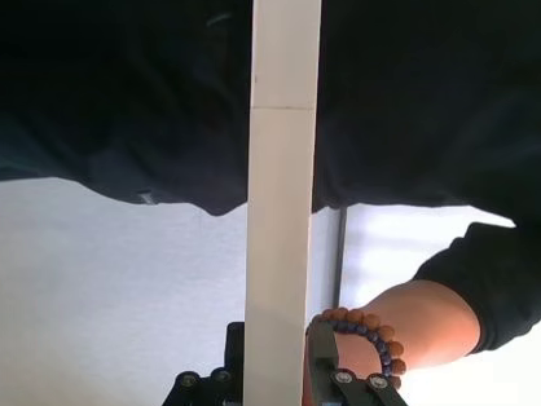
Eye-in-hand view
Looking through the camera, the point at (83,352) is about 139cm away.
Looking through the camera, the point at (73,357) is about 140cm away.
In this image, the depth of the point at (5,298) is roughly 140cm.
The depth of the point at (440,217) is 127cm.
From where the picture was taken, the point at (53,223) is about 136cm away.
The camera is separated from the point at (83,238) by 136cm.
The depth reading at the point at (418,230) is 127cm.
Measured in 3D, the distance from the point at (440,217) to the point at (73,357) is 105cm.
